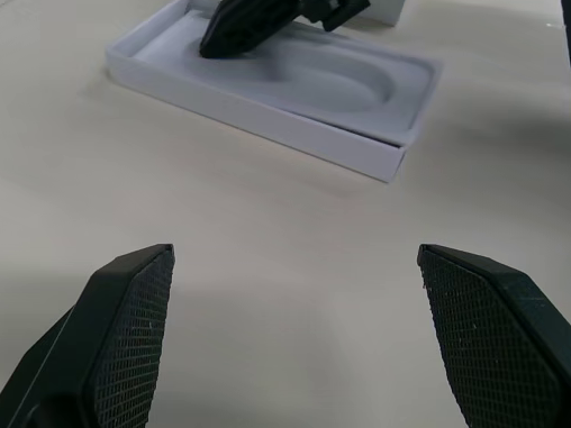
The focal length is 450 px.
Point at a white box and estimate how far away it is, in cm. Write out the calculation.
Pixel: (337, 98)
Edge pixels: (135, 28), (420, 125)
Size in pixels = sqrt((420 - 135)^2 + (125 - 28)^2) = 301 px
Actual size: about 17.3 cm
Distance = focal length * actual size / size in pixels = 450 * 17.3 / 301 = 25.9 cm
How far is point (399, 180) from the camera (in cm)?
22.1
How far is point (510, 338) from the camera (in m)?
0.067
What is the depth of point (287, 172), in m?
0.218
